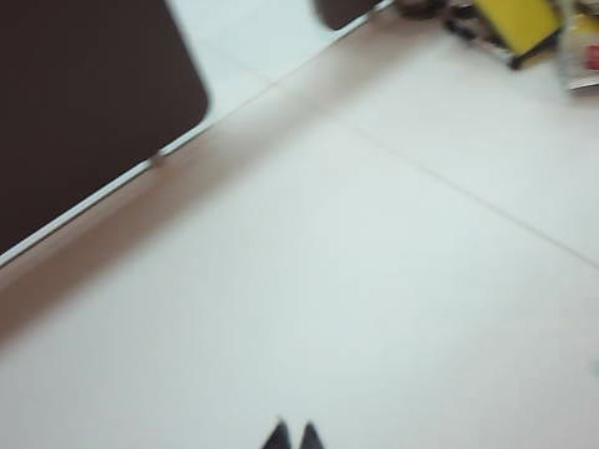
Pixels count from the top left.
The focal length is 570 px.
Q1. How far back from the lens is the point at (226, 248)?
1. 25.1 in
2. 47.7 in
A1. 1.

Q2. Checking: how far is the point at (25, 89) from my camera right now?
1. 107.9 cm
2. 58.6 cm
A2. 2.

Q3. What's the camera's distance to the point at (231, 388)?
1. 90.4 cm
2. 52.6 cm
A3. 2.

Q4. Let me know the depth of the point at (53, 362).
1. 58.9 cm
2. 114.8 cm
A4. 1.

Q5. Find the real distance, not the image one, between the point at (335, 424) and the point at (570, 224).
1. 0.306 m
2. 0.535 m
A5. 1.

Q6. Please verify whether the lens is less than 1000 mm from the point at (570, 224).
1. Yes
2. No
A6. 1.

